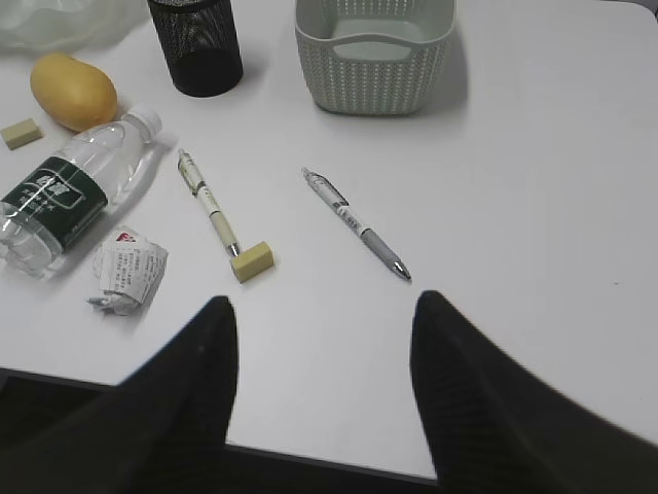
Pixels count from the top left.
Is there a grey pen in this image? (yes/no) Yes
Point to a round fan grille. Not in view
